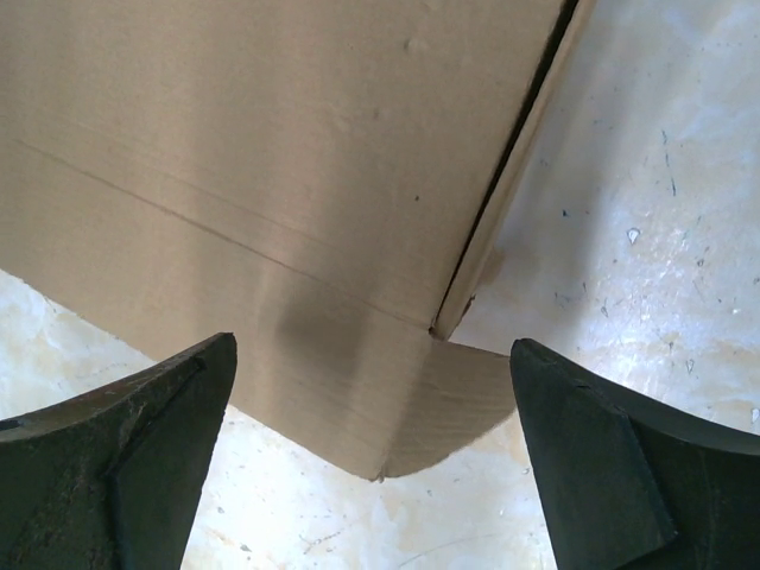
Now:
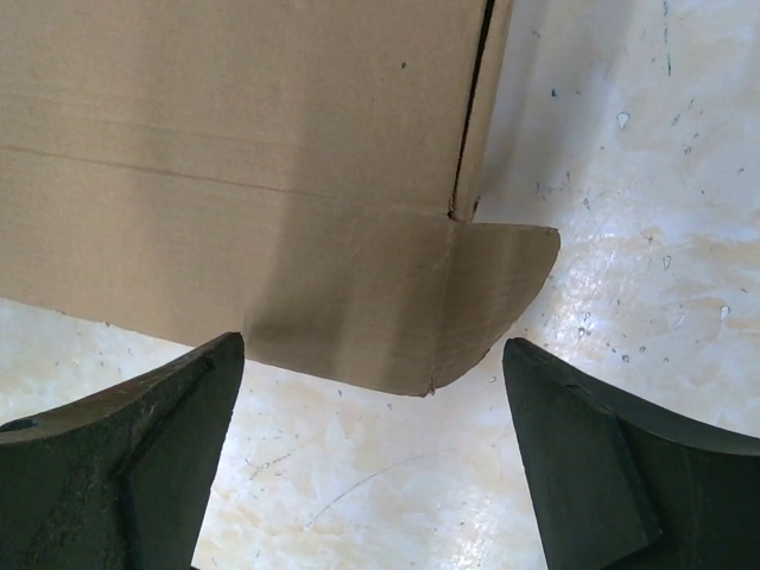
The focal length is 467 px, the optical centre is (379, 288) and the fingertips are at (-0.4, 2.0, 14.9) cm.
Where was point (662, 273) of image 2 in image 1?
[686, 376]
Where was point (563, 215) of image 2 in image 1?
[583, 321]
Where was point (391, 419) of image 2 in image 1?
[431, 505]
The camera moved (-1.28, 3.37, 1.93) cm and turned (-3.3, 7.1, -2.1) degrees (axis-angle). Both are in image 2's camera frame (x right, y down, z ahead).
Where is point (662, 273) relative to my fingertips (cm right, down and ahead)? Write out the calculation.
In image 1: (686, 376)
Lens distortion: small
Corrected for the turn = (686, 376) rotated by (3.3, -7.1, 2.1) degrees = (604, 353)
Parallax in y = 353 - 273 = 80 px
Pixels from centre = 353 - 288 = 65 px
Depth = (focal length * move down - pixels from centre * move ahead) / parallax = (467 * 3.37 - 65 * 1.93) / 80 = (1573.79 - 125.45) / 80 = 1448.34 / 80 = 18.1 cm
Right of the camera = (x - centre x) * depth / focal length = (662 - 379) * 18.1 / 467 = 11.0 cm
Down from the camera = (y - centre y) * depth / focal length = (273 - 288) * 18.1 / 467 = -0.6 cm
Offset = (right, down, depth) - fingertips = (11.0, -0.6, 18.1) - (-0.4, 2.0, 14.9) = (11.4, -2.6, 3.2) cm
Would the fingertips close on that exact spot? no
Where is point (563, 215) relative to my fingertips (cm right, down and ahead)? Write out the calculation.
In image 1: (583, 321)
Lens distortion: small
Corrected for the turn = (583, 321) rotated by (3.3, -7.1, 2.1) degrees = (516, 299)
Parallax in y = 299 - 215 = 84 px
Pixels from centre = 299 - 288 = 11 px
Depth = (focal length * move down - pixels from centre * move ahead) / parallax = (467 * 3.37 - 11 * 1.93) / 84 = (1573.79 - 21.23) / 84 = 1552.56 / 84 = 18.5 cm
Right of the camera = (x - centre x) * depth / focal length = (563 - 379) * 18.5 / 467 = 7.3 cm
Down from the camera = (y - centre y) * depth / focal length = (215 - 288) * 18.5 / 467 = -2.9 cm
Offset = (right, down, depth) - fingertips = (7.3, -2.9, 18.5) - (-0.4, 2.0, 14.9) = (7.7, -4.9, 3.6) cm
Would the fingertips close on that exact spot? no
